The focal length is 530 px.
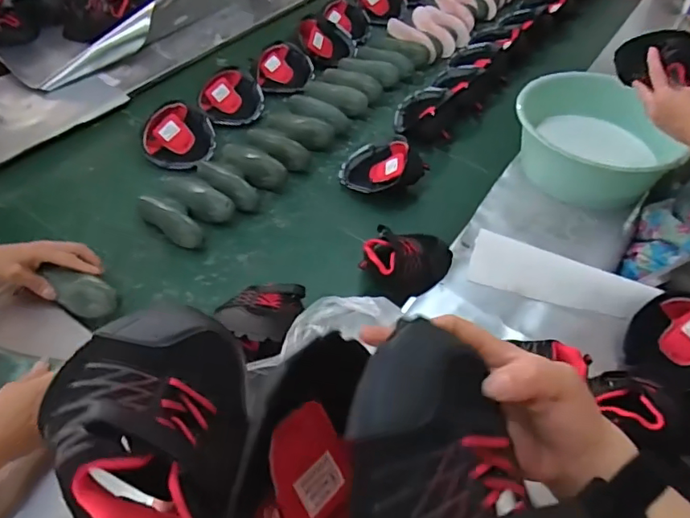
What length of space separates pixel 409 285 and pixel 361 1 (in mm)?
1050

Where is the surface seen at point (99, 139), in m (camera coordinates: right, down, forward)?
(-0.511, -0.248, 1.097)

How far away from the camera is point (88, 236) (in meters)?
0.93

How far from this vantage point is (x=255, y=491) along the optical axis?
286mm

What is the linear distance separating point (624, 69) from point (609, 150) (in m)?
0.18

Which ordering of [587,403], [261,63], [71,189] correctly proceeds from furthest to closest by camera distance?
[261,63] > [71,189] > [587,403]

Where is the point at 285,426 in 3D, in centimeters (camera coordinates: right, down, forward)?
(-3.5, 9.9, 31.1)

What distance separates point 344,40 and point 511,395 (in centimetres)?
125.7

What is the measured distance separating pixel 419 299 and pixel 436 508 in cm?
58.9

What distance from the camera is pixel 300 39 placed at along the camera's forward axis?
51.28 inches

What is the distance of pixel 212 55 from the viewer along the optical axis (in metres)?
1.32

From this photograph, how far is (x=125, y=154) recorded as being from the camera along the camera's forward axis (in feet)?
3.51

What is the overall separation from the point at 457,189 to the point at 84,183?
73.3cm

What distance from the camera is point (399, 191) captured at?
1025 mm

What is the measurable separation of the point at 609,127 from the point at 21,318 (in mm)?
1073

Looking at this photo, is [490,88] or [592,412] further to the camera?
[490,88]

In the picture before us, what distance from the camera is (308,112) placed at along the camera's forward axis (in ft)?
3.72

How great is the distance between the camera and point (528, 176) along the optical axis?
1024mm

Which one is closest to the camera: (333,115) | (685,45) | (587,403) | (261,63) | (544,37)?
(587,403)

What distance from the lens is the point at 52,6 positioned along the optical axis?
1.26 meters

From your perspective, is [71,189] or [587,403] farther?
[71,189]

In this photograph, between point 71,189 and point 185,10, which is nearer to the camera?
point 71,189

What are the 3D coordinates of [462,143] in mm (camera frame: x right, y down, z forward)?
(257, -251, 1149)
